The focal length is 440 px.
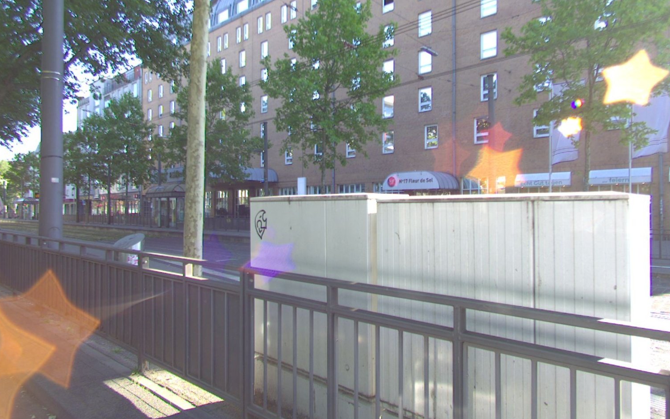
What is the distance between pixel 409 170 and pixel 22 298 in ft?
95.4

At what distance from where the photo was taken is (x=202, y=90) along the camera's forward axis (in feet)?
13.7

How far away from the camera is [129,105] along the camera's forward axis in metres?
39.5

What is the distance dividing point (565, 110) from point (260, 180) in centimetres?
1591

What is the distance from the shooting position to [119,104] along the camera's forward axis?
37887mm

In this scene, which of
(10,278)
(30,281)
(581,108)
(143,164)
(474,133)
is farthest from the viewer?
(143,164)

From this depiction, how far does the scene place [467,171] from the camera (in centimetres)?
3040

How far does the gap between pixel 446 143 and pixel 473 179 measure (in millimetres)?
3155

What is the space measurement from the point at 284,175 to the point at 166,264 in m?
32.6

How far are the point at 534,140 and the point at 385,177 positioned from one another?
37.5ft

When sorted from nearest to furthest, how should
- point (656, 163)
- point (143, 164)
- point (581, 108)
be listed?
point (581, 108) < point (656, 163) < point (143, 164)

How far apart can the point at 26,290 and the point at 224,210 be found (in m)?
45.3

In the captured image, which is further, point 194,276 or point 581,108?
point 581,108

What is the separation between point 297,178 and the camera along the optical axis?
42.0 meters

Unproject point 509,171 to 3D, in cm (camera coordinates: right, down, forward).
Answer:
(1113, -233, 2841)

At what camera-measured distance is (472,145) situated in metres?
30.2

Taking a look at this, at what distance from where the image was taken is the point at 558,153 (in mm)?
21966

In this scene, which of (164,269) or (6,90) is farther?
(6,90)

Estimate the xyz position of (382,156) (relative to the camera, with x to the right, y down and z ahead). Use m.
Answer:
(3.77, -4.07, 35.16)

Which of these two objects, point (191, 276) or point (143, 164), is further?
point (143, 164)

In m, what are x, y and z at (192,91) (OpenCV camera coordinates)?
(-1.36, -1.09, 4.17)

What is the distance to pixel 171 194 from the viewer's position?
29962 mm

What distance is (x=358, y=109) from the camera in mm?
18965
